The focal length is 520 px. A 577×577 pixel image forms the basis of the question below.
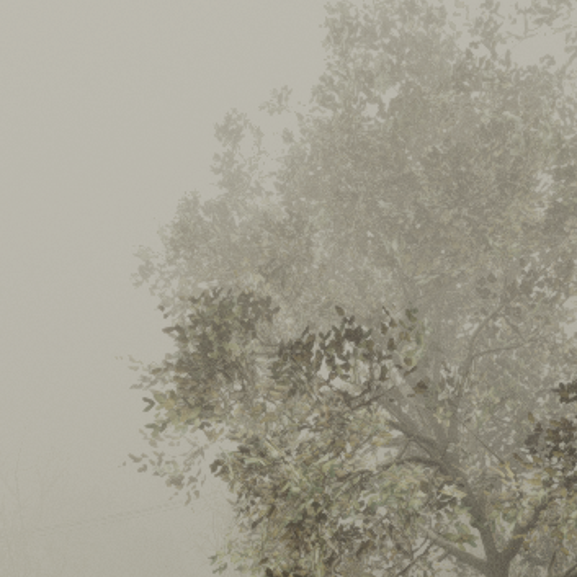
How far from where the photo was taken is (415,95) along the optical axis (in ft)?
34.5

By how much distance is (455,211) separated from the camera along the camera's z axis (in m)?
10.7

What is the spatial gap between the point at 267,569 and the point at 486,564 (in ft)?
18.3

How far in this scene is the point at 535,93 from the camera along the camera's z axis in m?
10.2

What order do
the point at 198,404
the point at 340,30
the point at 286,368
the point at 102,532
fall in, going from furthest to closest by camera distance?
the point at 102,532, the point at 340,30, the point at 198,404, the point at 286,368

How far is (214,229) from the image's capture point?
458 inches

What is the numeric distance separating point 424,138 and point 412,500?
678 centimetres

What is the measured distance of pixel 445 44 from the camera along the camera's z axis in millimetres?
10837

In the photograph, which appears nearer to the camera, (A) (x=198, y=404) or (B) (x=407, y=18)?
(A) (x=198, y=404)

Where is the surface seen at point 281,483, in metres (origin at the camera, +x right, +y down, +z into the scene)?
(-0.05, 2.32, 6.09)

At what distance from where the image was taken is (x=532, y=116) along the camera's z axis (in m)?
10.4

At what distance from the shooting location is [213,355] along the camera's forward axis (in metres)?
6.36

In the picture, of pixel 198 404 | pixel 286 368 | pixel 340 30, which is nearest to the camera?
pixel 286 368

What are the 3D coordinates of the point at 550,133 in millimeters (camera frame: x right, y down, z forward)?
(4063, -2373, 7925)

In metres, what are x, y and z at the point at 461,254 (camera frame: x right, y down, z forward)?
(3.16, -0.60, 9.26)

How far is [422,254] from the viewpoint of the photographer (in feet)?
35.5

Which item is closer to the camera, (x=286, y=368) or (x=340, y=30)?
(x=286, y=368)

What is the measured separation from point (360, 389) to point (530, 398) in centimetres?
509

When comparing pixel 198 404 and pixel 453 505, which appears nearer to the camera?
pixel 198 404

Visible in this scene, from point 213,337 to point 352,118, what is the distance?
471cm

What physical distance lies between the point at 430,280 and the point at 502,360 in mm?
3071
